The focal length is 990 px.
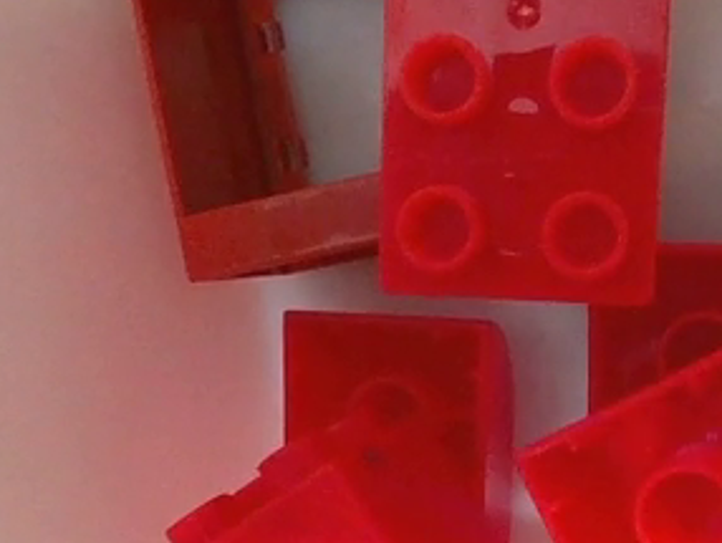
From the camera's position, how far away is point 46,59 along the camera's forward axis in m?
0.134

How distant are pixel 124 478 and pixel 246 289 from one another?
42mm

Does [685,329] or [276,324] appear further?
[276,324]

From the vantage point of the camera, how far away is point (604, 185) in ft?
0.347

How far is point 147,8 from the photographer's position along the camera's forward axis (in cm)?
14.8

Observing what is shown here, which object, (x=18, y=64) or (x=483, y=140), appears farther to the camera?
(x=18, y=64)

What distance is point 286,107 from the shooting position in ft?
0.563

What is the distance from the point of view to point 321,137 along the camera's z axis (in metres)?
0.173

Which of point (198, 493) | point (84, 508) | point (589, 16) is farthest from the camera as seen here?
point (198, 493)

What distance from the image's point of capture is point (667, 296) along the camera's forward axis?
130 millimetres

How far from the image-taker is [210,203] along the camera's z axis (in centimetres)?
15.3

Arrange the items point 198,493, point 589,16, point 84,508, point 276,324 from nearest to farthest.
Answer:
1. point 589,16
2. point 84,508
3. point 198,493
4. point 276,324

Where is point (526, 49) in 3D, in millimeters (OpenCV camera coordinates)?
(18, -24, 108)

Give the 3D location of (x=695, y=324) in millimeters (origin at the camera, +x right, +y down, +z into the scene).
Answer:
(45, 7, 128)

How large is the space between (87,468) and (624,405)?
6.6cm

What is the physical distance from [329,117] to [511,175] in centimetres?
6.9

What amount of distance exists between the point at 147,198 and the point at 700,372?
80 millimetres

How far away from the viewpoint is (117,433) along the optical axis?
0.133 m

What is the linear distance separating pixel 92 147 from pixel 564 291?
0.219ft

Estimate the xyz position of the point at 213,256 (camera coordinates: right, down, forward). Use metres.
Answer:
(-0.020, -0.002, 0.145)

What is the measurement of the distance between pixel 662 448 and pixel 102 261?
0.076 metres

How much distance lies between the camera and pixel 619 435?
0.113 metres

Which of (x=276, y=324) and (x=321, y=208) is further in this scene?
(x=276, y=324)
